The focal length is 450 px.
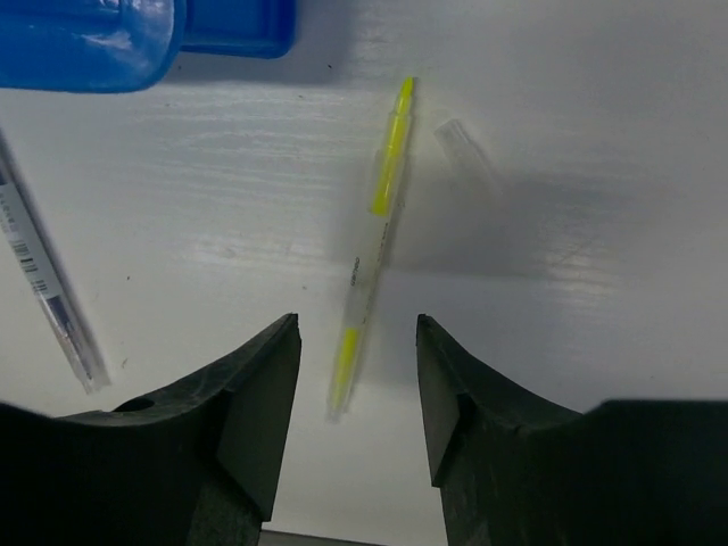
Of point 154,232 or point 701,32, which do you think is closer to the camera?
point 701,32

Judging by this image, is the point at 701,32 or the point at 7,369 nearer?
the point at 701,32

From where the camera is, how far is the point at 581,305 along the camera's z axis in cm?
17.0

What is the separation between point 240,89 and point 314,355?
0.109 m

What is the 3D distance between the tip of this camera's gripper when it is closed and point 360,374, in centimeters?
5.4

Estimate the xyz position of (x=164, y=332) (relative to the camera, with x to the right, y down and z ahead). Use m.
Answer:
(-0.093, 0.028, 0.198)

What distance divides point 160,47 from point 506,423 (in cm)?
7.7

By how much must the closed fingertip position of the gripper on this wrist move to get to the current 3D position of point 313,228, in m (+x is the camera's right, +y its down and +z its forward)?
(-0.017, -0.035, 0.020)

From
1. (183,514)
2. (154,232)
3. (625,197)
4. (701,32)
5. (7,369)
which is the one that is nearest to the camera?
(183,514)

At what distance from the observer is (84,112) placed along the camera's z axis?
0.522 feet

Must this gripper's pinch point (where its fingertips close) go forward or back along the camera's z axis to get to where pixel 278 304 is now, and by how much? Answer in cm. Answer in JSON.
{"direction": "forward", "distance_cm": 3.6}

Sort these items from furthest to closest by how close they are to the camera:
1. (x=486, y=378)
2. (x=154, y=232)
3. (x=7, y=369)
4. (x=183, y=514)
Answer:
(x=7, y=369) → (x=154, y=232) → (x=486, y=378) → (x=183, y=514)

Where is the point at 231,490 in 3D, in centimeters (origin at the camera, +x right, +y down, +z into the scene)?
(-2.6, 4.0, 8.1)

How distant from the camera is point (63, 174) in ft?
0.559

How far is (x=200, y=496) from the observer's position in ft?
0.223

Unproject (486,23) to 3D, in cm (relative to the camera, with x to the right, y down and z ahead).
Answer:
(3.4, -7.5, 13.4)

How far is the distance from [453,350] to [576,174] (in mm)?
83

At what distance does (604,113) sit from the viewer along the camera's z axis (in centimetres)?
14.1

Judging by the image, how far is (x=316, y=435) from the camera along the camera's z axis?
214 millimetres

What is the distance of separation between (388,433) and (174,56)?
7.12 inches

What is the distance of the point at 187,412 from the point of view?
0.070 meters

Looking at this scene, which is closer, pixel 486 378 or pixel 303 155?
pixel 486 378

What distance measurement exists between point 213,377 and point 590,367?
152 mm

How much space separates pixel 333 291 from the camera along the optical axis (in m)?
0.179

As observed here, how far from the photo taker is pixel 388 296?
0.583 ft

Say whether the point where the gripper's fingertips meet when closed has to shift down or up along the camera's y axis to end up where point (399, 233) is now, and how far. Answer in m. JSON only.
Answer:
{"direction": "up", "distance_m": 0.032}

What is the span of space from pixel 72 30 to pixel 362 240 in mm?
111
